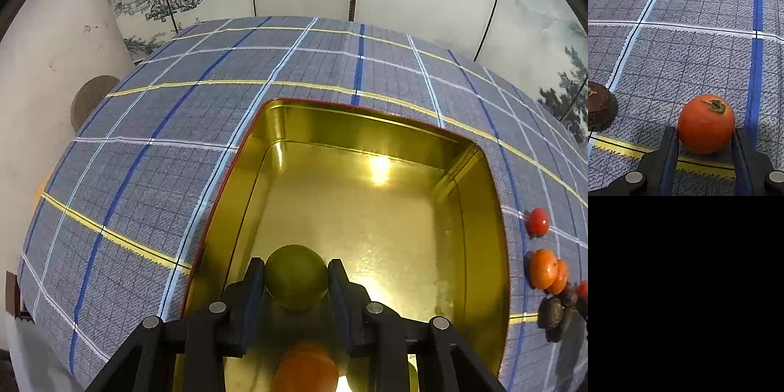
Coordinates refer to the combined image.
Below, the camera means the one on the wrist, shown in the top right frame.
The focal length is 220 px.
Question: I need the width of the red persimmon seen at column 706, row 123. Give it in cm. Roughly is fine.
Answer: 3

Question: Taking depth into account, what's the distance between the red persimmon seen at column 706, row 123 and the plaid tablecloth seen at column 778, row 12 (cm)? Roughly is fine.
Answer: 14

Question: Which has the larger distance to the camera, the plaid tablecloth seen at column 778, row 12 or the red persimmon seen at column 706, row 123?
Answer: plaid tablecloth

